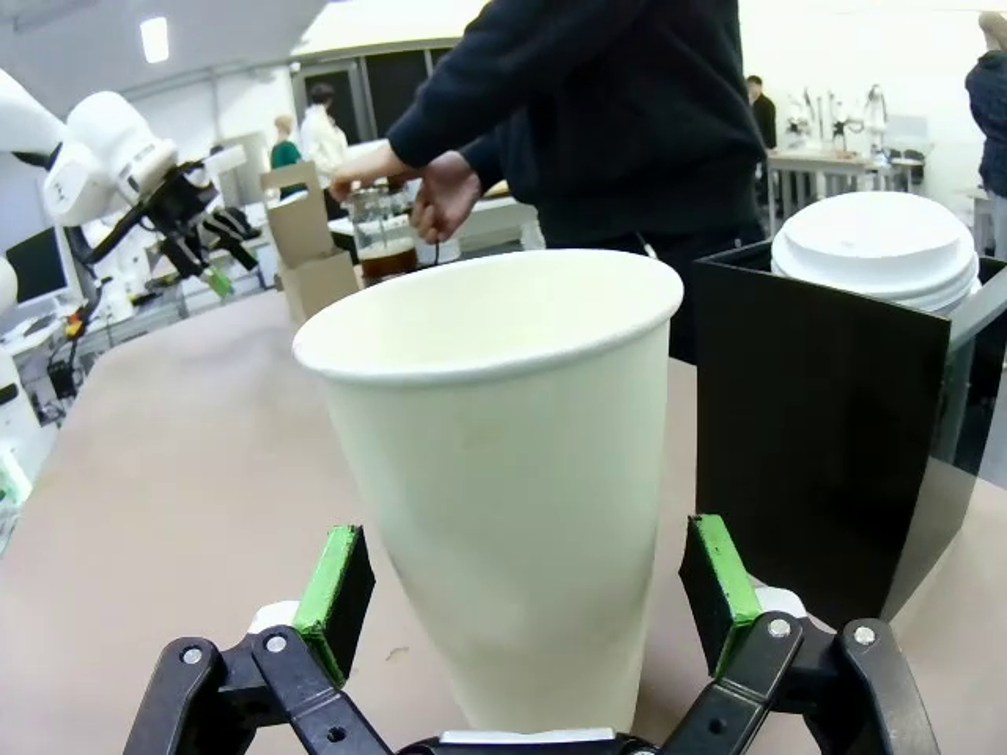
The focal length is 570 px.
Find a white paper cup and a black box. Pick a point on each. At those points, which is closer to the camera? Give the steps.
White paper cup: at (504, 474), depth ≈ 9.5 cm
Black box: at (818, 427), depth ≈ 18.8 cm
Comparison: 9.5 < 18.8
Closer: white paper cup
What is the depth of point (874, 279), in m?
0.165
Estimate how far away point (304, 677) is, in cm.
8.2
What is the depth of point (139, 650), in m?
0.246
